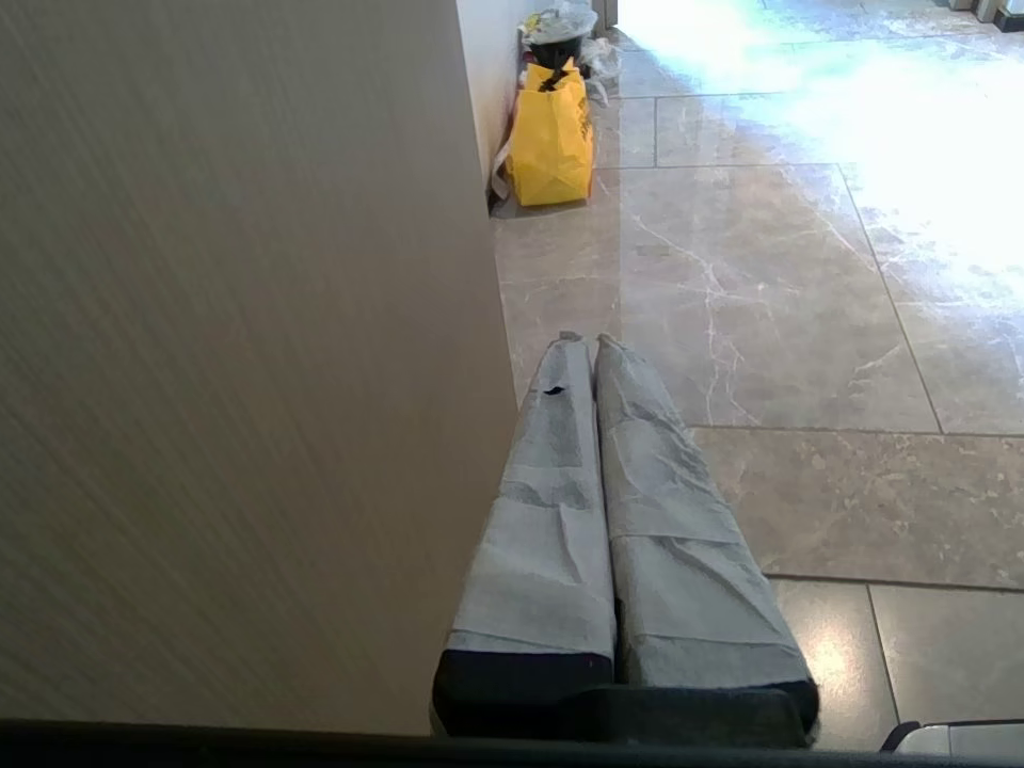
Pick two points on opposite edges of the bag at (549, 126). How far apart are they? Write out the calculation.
Physical size ~ 27.5 cm
Opposite edges: (549, 70), (549, 203)
Size in the image = 203 - 70 = 133 px
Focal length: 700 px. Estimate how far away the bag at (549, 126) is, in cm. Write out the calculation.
Depth = focal length * physical size / size in the image = 700 * 27.5 / 133 = 144.7 cm
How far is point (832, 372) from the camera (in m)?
1.106
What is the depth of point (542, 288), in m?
1.332
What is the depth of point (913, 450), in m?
0.978
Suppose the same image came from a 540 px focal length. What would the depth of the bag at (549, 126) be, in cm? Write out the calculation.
Depth = focal length * physical size / size in the image = 540 * 27.5 / 133 = 111.7 cm
